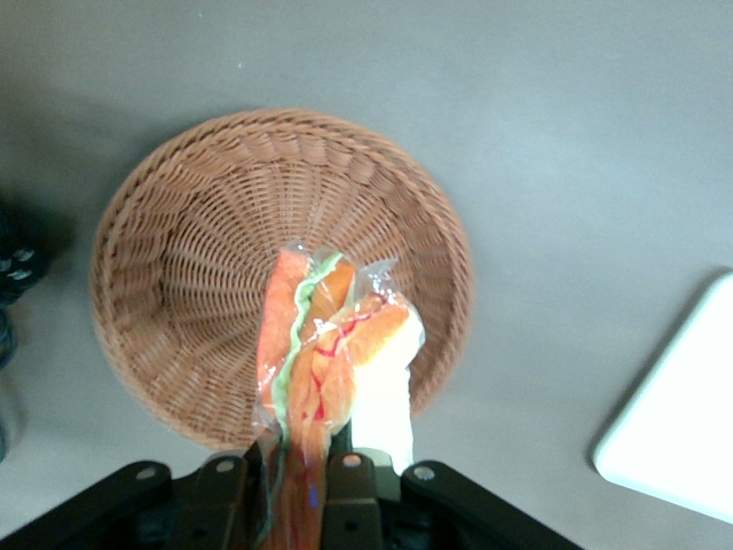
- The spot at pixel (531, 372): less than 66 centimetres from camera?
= yes
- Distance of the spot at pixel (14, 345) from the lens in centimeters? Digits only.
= 38.3
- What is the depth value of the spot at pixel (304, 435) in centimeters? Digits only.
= 12.6
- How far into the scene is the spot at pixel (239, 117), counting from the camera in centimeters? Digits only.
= 30.0
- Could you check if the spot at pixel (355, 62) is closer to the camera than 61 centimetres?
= yes
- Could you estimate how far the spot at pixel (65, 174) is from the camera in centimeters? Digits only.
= 34.5
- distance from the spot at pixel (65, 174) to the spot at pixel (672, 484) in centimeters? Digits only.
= 69.9
